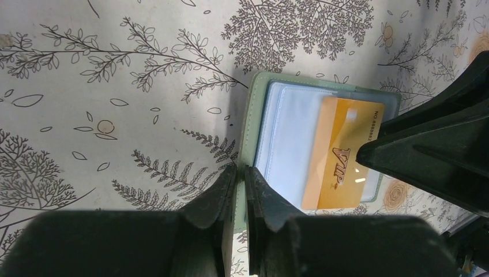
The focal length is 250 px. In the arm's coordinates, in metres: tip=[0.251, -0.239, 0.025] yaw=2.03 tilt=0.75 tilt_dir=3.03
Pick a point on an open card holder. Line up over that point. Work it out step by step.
Open card holder: at (252, 127)
Going straight down, the gripper lands at: (239, 170)
Offset right in the image ~ 0.007 m
Offset up in the image ~ 0.026 m
Image right, in the arm's axes = (cos(yaw), sin(yaw)) = (cos(2.03), sin(2.03)) = (-0.443, 0.896)
Image up, in the arm's axes = (-sin(yaw), cos(yaw)) = (-0.896, -0.443)
Move = offset right * image right + offset up * image up = 0.007 * (-0.443, 0.896) + 0.026 * (-0.896, -0.443) = (-0.026, -0.005) m
Goal = tip + move = (0.251, -0.239) + (-0.026, -0.005) = (0.225, -0.244) m
Distance to move = sqrt((-0.026)**2 + (-0.005)**2) = 0.026 m
Already lined up (within 0.02 m)? 0.026 >= 0.02, so no
